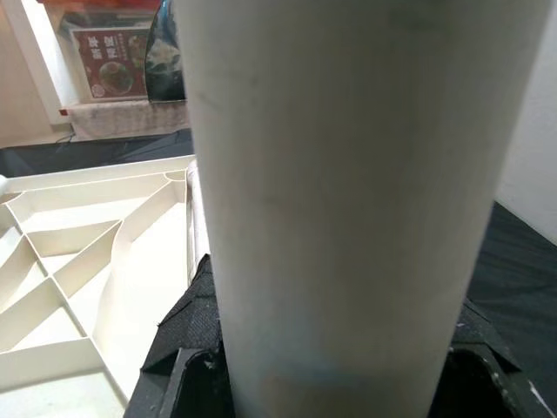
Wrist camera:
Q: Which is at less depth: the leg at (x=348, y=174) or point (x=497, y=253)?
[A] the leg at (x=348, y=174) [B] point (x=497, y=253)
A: [A]
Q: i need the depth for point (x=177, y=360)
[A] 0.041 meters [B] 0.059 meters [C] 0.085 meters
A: [B]
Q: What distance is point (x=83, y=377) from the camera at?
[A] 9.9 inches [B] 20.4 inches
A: [A]
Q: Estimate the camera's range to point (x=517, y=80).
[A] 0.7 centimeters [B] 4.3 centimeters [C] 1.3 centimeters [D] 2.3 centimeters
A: [B]
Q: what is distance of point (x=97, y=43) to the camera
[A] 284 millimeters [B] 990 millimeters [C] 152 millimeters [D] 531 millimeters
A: [B]
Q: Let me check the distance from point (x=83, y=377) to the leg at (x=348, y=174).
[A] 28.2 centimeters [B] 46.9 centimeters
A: [A]
